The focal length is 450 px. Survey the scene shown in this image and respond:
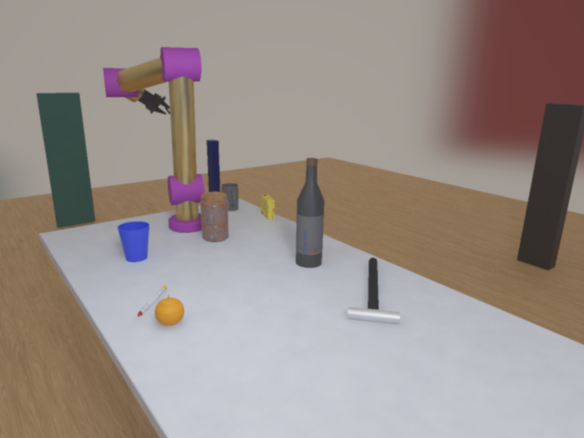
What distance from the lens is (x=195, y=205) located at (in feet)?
4.981

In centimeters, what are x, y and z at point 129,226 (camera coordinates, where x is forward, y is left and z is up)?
(129.6, 47.4, -2.2)

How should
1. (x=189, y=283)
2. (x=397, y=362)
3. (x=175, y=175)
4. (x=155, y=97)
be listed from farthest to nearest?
(x=155, y=97) → (x=175, y=175) → (x=189, y=283) → (x=397, y=362)

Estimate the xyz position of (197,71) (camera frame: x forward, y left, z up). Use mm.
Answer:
(1344, 286, 445)

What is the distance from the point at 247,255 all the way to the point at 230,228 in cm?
24.5

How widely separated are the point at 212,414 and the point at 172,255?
0.677 meters

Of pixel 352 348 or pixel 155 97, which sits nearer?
pixel 352 348

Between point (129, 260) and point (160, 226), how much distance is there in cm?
31.4

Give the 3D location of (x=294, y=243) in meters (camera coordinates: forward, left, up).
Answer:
(1.426, -0.006, -0.079)

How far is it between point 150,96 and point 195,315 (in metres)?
0.965

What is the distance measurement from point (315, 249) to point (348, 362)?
43.7cm

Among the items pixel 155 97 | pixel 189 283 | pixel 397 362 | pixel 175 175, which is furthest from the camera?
pixel 155 97

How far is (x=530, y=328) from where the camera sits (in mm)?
974

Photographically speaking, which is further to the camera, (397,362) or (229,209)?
(229,209)

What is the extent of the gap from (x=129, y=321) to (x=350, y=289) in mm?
530

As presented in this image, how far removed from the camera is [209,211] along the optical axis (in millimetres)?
1387

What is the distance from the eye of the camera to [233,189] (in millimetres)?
1724

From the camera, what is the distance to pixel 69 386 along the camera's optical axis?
78.27 inches

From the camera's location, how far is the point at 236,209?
1.761 metres

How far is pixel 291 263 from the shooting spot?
50.24 inches

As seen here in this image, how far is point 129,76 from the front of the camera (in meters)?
1.465

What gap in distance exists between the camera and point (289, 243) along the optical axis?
1426 millimetres
